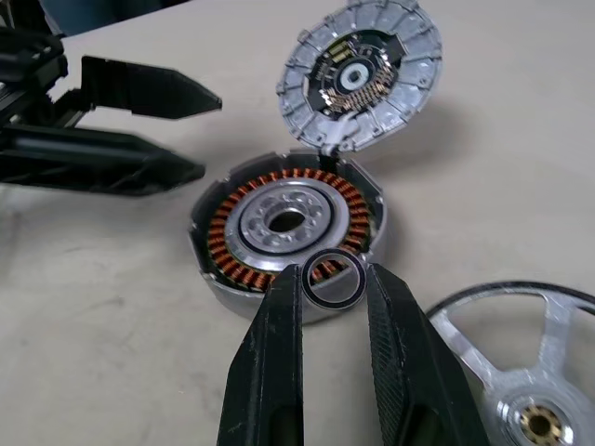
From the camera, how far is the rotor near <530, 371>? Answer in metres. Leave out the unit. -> 0.114
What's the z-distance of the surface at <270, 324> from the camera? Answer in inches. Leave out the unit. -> 2.9
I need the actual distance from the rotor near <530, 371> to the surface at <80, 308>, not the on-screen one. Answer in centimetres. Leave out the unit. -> 20.2
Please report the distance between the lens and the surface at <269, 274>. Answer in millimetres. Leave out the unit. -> 150
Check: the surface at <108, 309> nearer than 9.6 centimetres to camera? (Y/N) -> N
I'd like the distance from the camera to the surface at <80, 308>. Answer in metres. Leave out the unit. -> 0.192
